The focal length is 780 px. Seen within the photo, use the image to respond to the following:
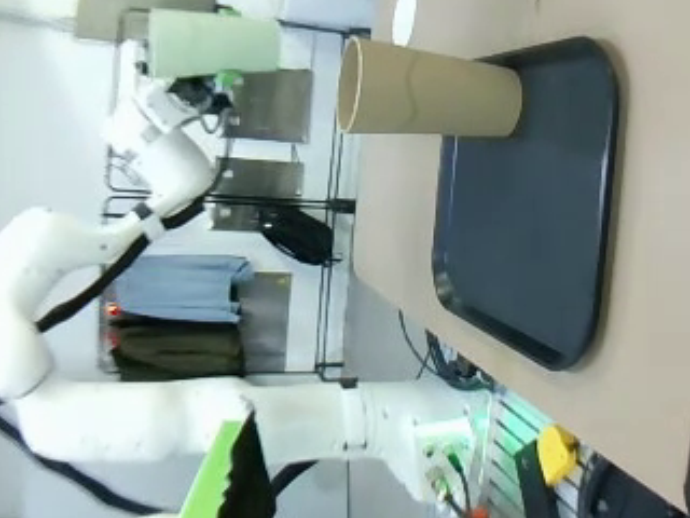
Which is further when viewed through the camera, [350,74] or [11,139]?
[11,139]

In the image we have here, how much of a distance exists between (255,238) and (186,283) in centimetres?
50.6

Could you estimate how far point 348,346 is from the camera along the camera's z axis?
4.638 m

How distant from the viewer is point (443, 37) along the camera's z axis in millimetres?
901

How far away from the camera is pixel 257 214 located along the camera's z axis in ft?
14.583

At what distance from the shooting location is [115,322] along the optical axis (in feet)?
13.963

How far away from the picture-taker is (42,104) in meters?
4.148

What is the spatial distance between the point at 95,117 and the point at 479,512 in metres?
3.724

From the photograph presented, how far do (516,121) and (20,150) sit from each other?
4020 mm

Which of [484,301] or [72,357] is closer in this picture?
[484,301]

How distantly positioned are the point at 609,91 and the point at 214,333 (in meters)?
3.924

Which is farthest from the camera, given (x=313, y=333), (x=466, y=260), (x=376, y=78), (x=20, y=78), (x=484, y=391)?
(x=313, y=333)

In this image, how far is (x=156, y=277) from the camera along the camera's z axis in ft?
14.210

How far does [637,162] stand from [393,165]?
581 mm

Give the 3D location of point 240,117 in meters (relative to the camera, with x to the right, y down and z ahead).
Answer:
(-0.607, -0.795, 4.401)

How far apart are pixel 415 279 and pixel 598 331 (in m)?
0.430

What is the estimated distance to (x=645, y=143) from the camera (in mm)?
503

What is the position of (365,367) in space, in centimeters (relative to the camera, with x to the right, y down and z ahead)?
(10.6, 60.3, 431.3)

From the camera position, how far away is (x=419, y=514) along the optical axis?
344.4 centimetres

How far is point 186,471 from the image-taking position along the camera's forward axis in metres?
4.422

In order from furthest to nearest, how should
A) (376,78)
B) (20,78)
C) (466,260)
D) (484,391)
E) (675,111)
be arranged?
1. (20,78)
2. (484,391)
3. (466,260)
4. (376,78)
5. (675,111)

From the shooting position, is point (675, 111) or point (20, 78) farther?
point (20, 78)

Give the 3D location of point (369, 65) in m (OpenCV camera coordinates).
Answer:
(0.018, -0.159, 0.635)
